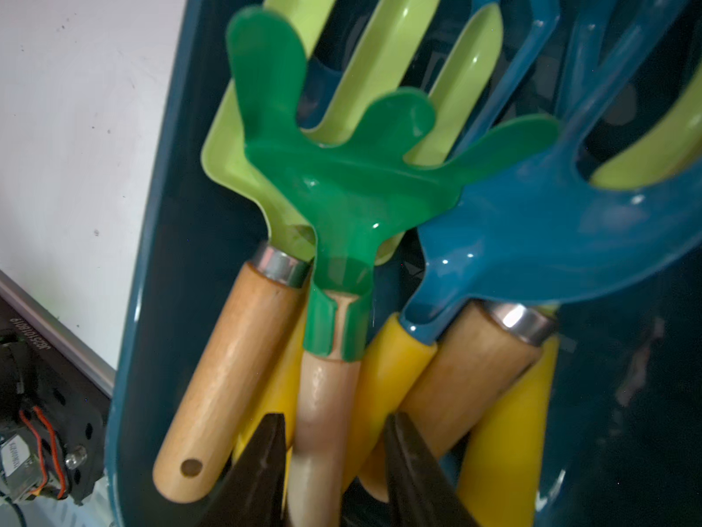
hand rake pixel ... [344, 182]
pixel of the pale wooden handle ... [322, 410]
